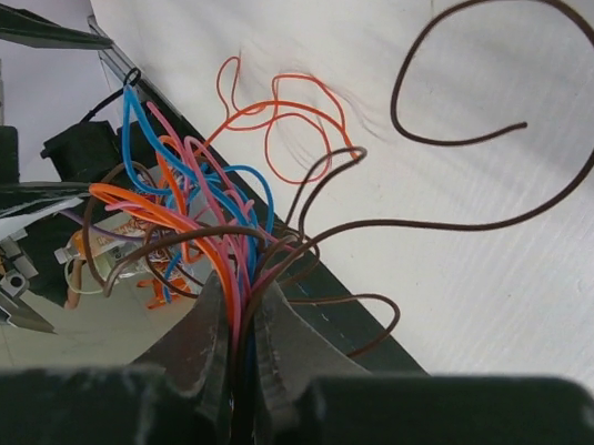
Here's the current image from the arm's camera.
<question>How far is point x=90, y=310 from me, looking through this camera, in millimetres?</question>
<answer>2999 mm, roughly.</answer>
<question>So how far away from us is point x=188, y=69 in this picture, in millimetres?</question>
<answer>Estimated at 466 mm.</answer>
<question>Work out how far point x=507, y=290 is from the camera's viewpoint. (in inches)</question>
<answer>Roughly 9.4 in.</answer>
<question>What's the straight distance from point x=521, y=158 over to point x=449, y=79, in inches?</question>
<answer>~1.8 in</answer>
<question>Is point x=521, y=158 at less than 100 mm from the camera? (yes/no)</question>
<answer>No</answer>
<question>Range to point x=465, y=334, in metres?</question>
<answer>0.283 m.</answer>
